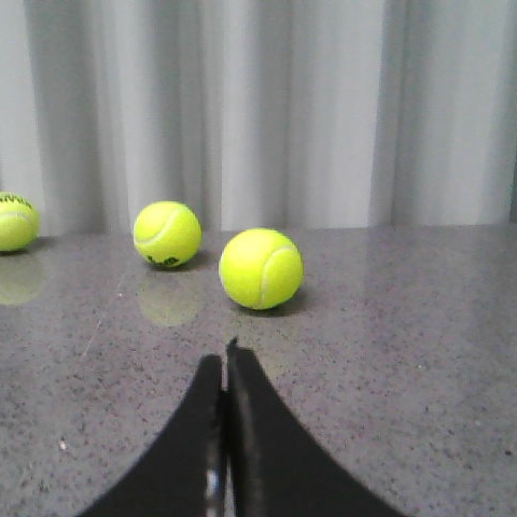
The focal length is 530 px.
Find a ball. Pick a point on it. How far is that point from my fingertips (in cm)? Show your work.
Where the fingertips would meet: at (231, 391), depth ~ 11.7 cm
Ball: at (261, 264), depth ~ 40.5 cm
Forward = object depth - fingertip depth = 40.5 - 11.7 = 28.8 cm
Right of the fingertips ~ 3.0 cm
Down from the fingertips ~ -1.8 cm
Straight-line distance = sqrt(forward**2 + right**2 + down**2) = sqrt(28.8**2 + 3.0**2 + (-1.8)**2) = 29.0 cm
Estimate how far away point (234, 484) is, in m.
0.094
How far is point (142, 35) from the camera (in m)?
0.592
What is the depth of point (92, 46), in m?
0.614
